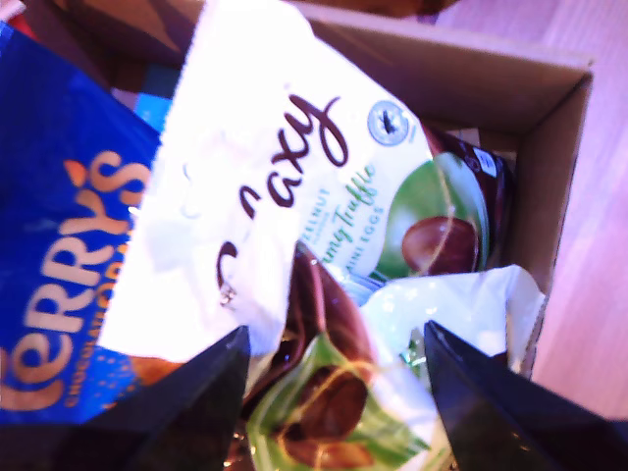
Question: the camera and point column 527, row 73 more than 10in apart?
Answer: no

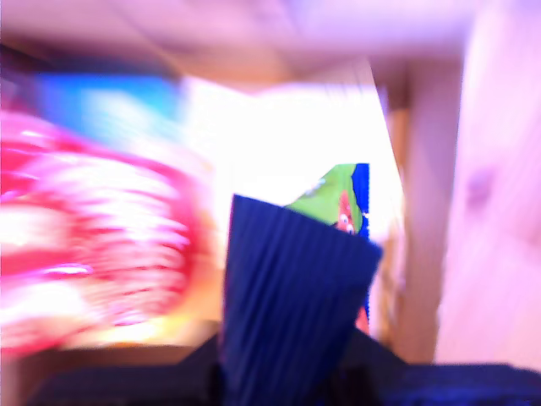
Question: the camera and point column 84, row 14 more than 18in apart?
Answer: no

